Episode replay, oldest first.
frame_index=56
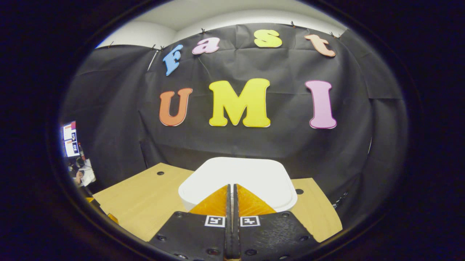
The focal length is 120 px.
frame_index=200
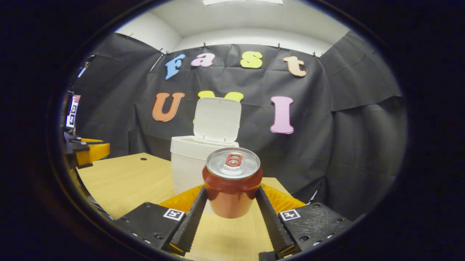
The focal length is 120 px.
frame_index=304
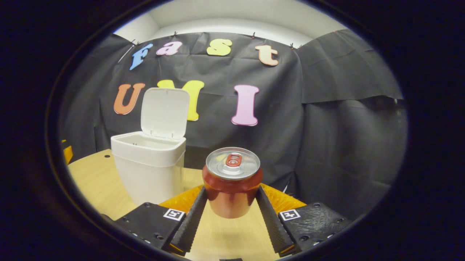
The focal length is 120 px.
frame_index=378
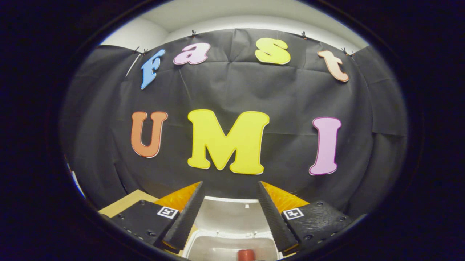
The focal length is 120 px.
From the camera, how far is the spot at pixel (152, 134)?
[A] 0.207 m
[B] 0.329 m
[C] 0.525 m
C
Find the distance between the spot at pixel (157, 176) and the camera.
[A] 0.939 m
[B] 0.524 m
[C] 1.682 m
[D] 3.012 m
B
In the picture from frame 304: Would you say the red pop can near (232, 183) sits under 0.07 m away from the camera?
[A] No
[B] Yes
A
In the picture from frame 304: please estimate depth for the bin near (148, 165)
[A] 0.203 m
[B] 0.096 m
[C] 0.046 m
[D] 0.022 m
A
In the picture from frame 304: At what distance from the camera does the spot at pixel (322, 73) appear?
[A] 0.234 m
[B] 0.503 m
B
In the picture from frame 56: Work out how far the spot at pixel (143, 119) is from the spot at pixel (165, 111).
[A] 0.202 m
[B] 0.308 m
B
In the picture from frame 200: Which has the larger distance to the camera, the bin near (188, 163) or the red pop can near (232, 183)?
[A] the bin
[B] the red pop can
A
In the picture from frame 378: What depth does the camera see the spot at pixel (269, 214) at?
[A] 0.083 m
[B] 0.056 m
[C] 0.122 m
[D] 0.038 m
A
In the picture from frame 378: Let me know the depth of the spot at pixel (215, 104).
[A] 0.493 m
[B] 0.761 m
A
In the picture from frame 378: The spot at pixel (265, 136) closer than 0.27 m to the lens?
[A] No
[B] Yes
A
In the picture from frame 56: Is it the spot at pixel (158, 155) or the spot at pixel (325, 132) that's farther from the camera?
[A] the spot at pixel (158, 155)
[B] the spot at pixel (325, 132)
A
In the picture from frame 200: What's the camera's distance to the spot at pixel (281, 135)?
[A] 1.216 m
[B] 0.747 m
B
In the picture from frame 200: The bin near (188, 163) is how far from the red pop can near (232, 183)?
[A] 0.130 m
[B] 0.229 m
B
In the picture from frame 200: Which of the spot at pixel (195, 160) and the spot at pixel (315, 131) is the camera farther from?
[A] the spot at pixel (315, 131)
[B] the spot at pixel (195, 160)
A
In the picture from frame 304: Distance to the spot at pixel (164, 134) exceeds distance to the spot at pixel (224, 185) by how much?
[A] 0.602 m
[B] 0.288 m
B
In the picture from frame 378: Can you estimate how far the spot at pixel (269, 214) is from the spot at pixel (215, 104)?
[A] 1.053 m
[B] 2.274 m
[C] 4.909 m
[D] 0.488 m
D
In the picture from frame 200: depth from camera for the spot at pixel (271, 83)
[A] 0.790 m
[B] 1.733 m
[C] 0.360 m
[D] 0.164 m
A
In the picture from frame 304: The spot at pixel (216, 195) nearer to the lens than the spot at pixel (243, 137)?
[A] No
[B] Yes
B
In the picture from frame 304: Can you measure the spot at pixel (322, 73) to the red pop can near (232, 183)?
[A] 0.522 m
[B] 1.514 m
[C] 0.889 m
C
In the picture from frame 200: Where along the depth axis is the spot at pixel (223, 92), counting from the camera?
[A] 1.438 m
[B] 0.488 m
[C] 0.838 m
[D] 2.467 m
C
